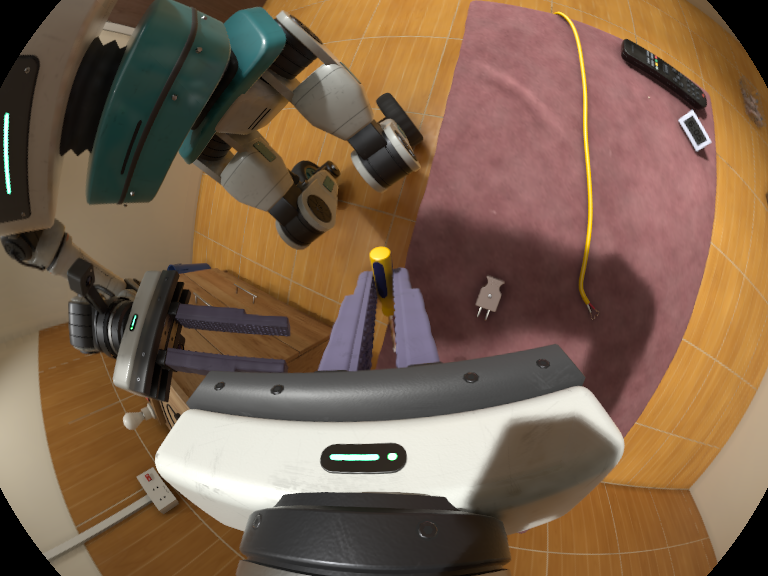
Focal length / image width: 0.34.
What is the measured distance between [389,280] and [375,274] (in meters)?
0.012

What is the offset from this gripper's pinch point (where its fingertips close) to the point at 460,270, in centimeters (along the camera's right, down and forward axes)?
(10.8, -2.1, 15.3)

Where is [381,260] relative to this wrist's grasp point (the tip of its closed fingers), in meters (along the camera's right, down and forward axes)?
(-0.003, -0.015, -0.030)

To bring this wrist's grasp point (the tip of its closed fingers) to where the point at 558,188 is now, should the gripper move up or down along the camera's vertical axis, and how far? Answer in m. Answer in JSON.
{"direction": "up", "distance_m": 0.133}

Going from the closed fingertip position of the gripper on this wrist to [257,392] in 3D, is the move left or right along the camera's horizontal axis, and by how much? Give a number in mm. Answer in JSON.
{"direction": "left", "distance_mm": 41}

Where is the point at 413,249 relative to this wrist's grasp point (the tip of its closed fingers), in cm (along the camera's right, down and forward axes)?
(4.3, -5.4, 17.5)

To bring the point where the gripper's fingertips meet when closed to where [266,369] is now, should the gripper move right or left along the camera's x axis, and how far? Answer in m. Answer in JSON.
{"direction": "left", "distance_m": 0.100}

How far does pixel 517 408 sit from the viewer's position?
5.4cm

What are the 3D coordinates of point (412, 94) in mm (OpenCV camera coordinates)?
(108, -734, 797)

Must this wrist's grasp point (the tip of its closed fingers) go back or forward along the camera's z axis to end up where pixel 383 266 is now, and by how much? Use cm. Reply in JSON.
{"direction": "back", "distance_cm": 2.6}

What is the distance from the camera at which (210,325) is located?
8.39 inches

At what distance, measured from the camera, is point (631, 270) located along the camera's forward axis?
0.839 feet

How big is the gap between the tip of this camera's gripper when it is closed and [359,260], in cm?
80.5

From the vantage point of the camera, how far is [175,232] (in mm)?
1339

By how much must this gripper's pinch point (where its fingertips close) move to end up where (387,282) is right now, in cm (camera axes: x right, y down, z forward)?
(0.2, -0.1, -1.4)

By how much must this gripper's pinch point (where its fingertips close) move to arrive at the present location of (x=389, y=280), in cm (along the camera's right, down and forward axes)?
(0.3, -0.2, -1.4)

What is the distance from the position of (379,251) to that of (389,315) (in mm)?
66

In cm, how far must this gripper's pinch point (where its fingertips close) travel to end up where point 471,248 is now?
19.4

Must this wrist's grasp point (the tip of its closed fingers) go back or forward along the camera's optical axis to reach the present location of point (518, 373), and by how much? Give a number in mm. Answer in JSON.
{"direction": "back", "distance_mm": 142}
